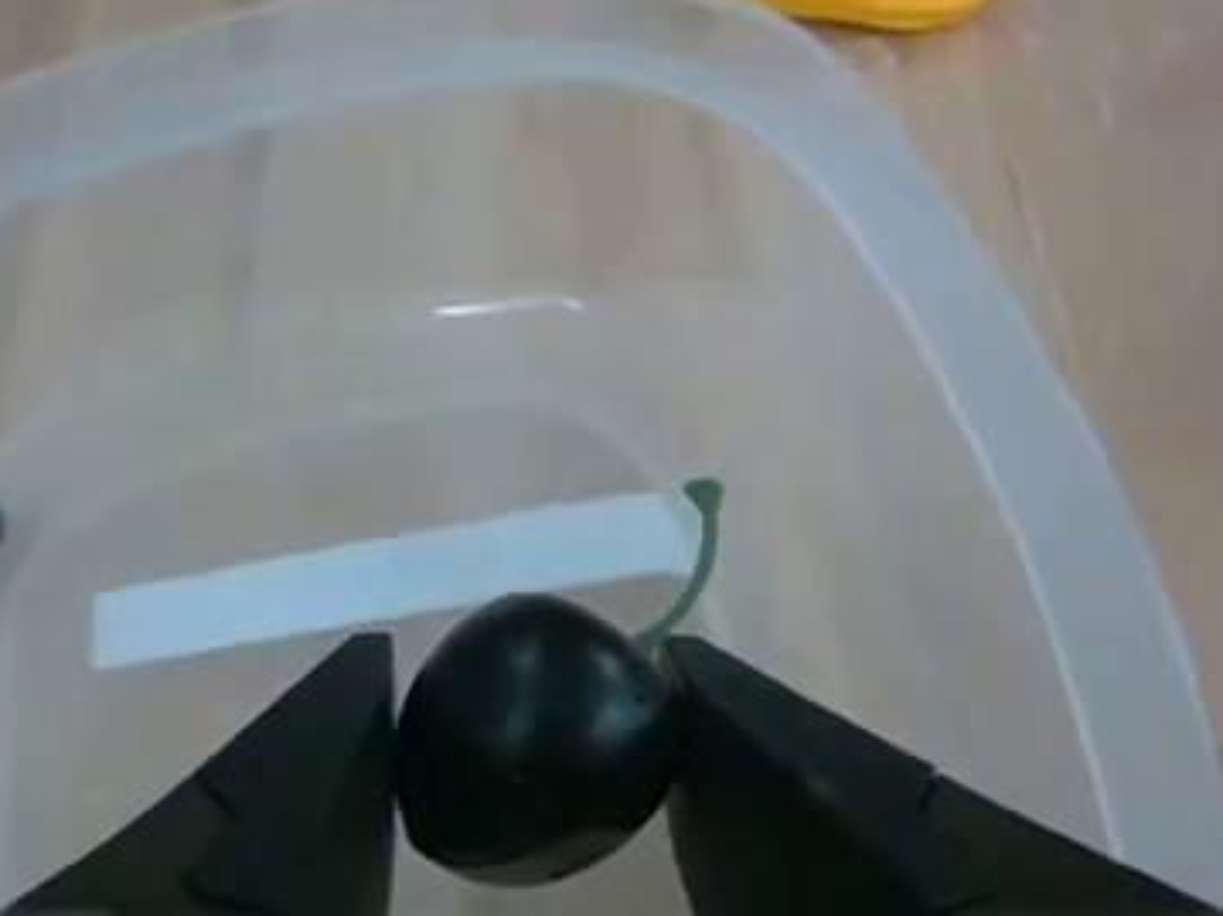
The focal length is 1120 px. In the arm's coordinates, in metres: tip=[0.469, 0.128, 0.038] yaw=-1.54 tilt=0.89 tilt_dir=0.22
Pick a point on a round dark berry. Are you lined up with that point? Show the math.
Round dark berry: at (536, 737)
Spot straight below the gripper: (555, 681)
Error right in the picture ≈ 0.000 m
Error up in the picture ≈ -0.009 m
Picture right, in the arm's axes = (cos(yaw), sin(yaw)) = (cos(-1.54), sin(-1.54)) = (0.031, -1.000)
Picture up, in the arm's axes = (-sin(yaw), cos(yaw)) = (1.000, 0.031)
Move = error right · picture right + error up · picture up = 0.000 · (0.031, -1.000) + (-0.009) · (1.000, 0.031) = (-0.009, 0.000) m
Goal = tip + move = (0.469, 0.128) + (-0.009, 0.000) = (0.460, 0.128) m
Distance to move = √((-0.009)² + 0.000²) = 0.009 m
Lined up (within 0.02 m)? 0.009 < 0.02, so yes
